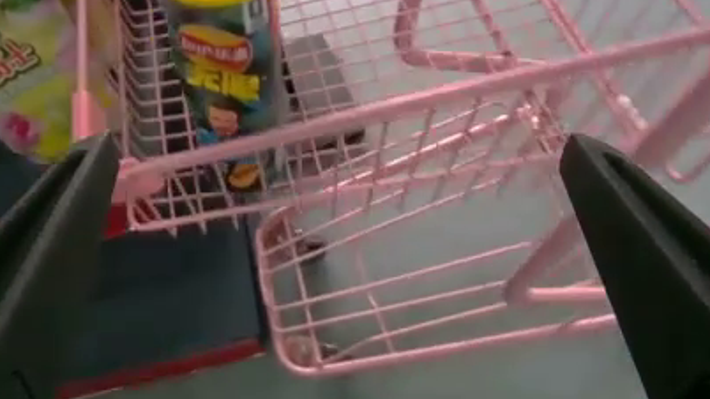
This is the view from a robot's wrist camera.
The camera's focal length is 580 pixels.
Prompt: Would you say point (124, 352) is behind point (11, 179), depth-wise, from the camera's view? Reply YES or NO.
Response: YES.

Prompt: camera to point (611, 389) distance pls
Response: It's about 956 millimeters away.

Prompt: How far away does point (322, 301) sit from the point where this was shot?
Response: Roughly 1021 millimeters.

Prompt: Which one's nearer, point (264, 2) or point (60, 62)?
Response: The nearer one is point (264, 2).

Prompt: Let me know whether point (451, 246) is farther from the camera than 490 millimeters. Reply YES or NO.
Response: YES.

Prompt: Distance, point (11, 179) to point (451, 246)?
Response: About 725 millimeters, straight-line.

